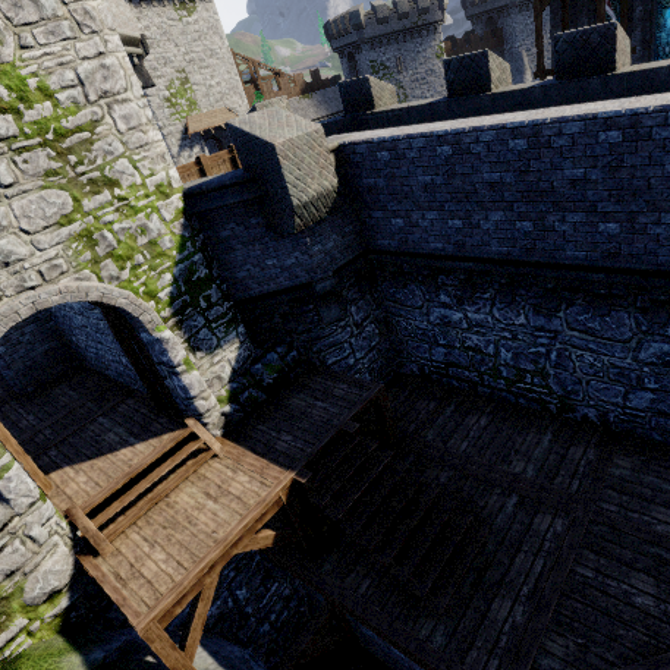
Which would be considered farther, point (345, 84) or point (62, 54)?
point (345, 84)

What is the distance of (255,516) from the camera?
865cm

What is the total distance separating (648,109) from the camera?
244 inches

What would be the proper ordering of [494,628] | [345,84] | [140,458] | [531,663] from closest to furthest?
[531,663] → [494,628] → [140,458] → [345,84]

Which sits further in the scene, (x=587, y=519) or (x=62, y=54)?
(x=587, y=519)

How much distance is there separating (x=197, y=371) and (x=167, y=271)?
215 centimetres

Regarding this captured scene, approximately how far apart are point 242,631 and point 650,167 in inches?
485

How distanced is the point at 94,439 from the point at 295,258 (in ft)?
19.7

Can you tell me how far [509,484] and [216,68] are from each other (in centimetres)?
4568

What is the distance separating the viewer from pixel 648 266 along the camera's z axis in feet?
23.8

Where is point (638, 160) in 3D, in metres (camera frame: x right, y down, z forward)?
(4.66, -2.69, 6.61)

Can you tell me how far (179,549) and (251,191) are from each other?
22.0ft

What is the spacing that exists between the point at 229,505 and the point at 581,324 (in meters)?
7.80

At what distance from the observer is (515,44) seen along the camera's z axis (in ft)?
181

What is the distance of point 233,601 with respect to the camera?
433 inches

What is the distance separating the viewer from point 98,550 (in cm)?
891

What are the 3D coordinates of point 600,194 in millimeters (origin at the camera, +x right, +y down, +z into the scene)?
(4410, -2347, 7238)

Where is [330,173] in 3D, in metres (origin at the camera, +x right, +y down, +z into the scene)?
(-0.05, -3.40, 9.76)

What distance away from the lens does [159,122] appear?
40.8 metres

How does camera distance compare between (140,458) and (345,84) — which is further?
(345,84)

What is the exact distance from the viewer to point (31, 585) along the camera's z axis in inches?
335

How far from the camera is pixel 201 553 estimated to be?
8.29m

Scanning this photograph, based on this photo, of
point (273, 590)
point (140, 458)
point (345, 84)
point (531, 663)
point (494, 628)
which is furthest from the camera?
point (345, 84)
